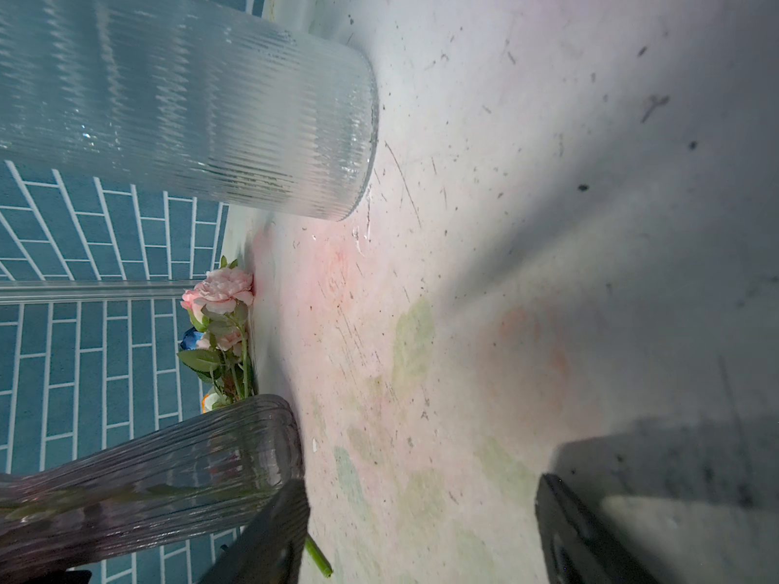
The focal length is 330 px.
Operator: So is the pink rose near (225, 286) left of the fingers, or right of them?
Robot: Left for the pink rose near (225, 286).
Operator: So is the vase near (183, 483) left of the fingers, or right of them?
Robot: Left for the vase near (183, 483).
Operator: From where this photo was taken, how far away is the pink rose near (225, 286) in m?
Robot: 0.418 meters or so.
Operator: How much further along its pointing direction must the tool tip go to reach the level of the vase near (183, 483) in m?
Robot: It's 0.112 meters.
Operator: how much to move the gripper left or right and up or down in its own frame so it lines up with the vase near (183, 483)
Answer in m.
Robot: To center the vase near (183, 483) on the tool axis, the gripper moves 0.187 meters to the left and 0.153 meters down.
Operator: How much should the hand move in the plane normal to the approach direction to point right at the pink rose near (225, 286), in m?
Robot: Move the gripper 0.241 meters to the left and 0.084 meters down.
